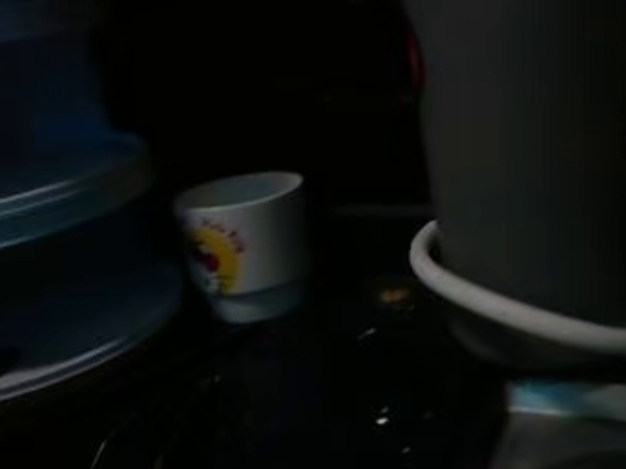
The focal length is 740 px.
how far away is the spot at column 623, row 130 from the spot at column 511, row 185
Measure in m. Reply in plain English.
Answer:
The estimated distance from the spot at column 623, row 130 to the spot at column 511, row 185 is 0.052 m.
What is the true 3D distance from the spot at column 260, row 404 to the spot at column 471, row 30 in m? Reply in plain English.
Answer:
The straight-line distance between the spot at column 260, row 404 and the spot at column 471, row 30 is 0.207 m.
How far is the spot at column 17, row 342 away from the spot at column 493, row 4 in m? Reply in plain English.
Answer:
The Euclidean distance from the spot at column 17, row 342 to the spot at column 493, row 4 measures 0.332 m.
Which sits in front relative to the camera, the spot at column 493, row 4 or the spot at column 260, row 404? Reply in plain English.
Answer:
Comparing the spot at column 493, row 4 and the spot at column 260, row 404, the smaller distance from the camera belongs to the spot at column 493, row 4.
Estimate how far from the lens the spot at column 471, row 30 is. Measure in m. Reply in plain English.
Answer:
The camera sees the spot at column 471, row 30 at a depth of 0.313 m.
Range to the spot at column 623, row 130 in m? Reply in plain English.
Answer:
The depth of the spot at column 623, row 130 is 0.311 m.
